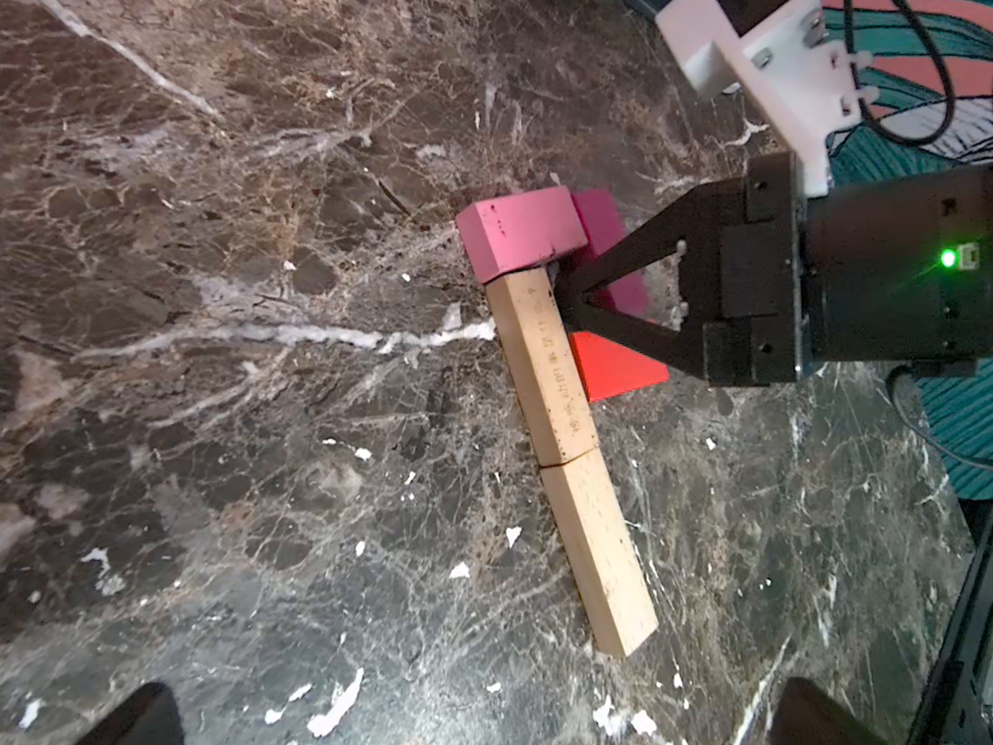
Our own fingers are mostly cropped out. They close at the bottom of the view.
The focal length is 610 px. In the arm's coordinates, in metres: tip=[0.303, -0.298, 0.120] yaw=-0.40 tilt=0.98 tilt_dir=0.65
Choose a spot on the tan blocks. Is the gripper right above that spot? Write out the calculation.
Tan blocks: at (565, 443)
Going straight down, the gripper lands at: (253, 660)
Gap right in the picture ≈ 0.111 m
Gap up in the picture ≈ 0.071 m
Picture right, in the arm's axes = (cos(yaw), sin(yaw)) = (cos(-0.40), sin(-0.40)) = (0.921, -0.389)
Picture up, in the arm's axes = (-sin(yaw), cos(yaw)) = (0.389, 0.921)
Move = gap right · picture right + gap up · picture up = 0.111 · (0.921, -0.389) + 0.071 · (0.389, 0.921) = (0.130, 0.022) m
Goal = tip + move = (0.303, -0.298) + (0.130, 0.022) = (0.433, -0.276) m
Length of the move = √(0.130² + 0.022²) = 0.132 m
Lined up (within 0.02 m)? 0.132 ≥ 0.02, so no
